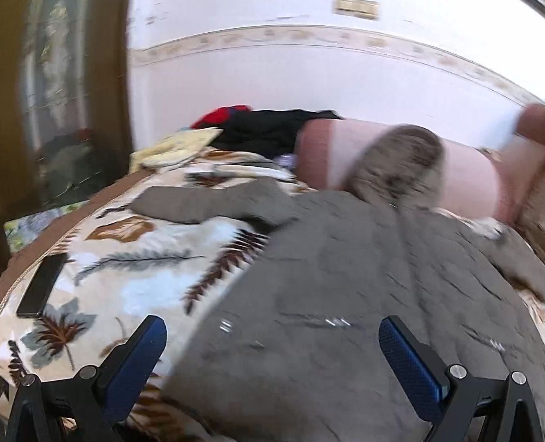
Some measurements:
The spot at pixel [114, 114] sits 97.9 centimeters from the camera.
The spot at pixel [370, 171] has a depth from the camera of 61.0 centimeters.
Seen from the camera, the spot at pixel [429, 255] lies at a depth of 41.3 centimeters.
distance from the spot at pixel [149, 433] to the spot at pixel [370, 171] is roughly 67.9 centimeters
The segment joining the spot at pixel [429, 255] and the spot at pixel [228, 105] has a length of 96.9 centimeters.
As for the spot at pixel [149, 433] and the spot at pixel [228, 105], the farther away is the spot at pixel [228, 105].
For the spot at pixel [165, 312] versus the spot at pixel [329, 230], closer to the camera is the spot at pixel [165, 312].
